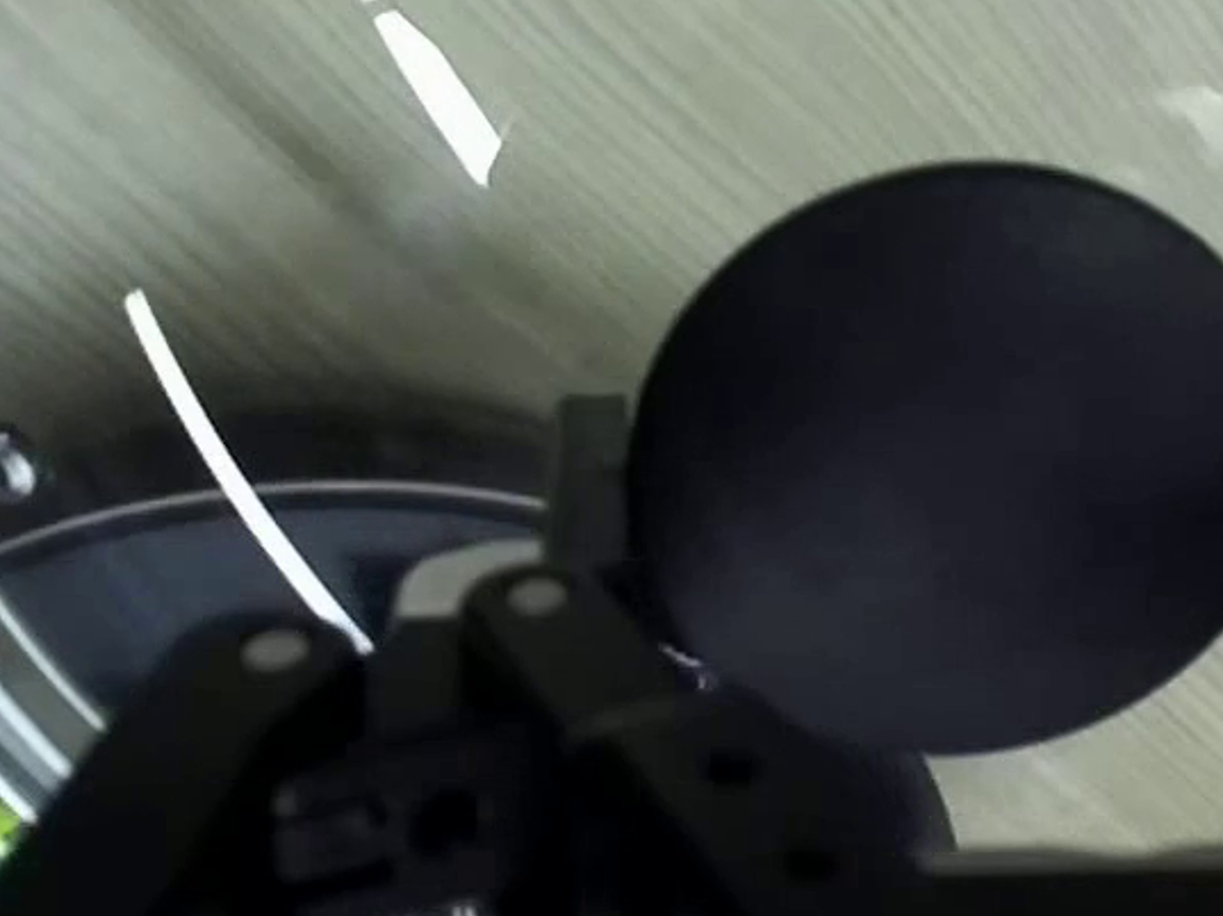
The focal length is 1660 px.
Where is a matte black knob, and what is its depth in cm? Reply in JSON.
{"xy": [964, 402], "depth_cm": 14.3}
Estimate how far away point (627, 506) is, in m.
0.143
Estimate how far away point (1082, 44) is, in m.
0.345
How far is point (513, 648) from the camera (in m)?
0.114
